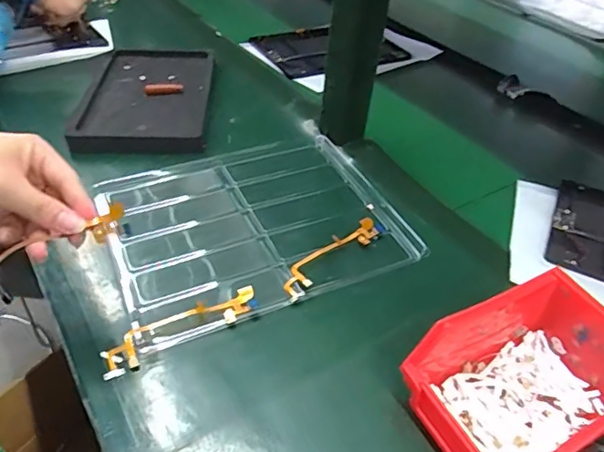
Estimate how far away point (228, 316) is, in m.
0.402
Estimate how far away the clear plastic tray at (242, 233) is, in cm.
50.7
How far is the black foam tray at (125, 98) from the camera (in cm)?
66.9
